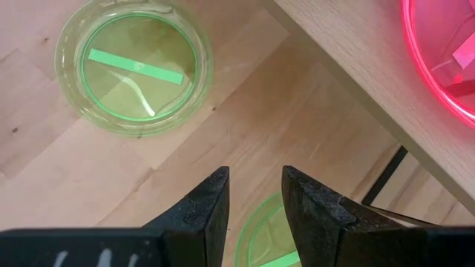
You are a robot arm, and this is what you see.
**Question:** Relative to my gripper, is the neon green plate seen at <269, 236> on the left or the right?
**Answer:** Confirmed: right.

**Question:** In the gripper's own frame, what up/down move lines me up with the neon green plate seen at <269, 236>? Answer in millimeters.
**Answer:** Go 143 millimeters down.

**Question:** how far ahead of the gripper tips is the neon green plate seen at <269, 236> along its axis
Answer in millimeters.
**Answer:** It's 117 millimeters.

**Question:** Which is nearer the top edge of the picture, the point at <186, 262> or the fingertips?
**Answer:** The fingertips are nearer the top of the picture than the point at <186, 262>.

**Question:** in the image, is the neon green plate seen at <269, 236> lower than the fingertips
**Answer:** Yes.

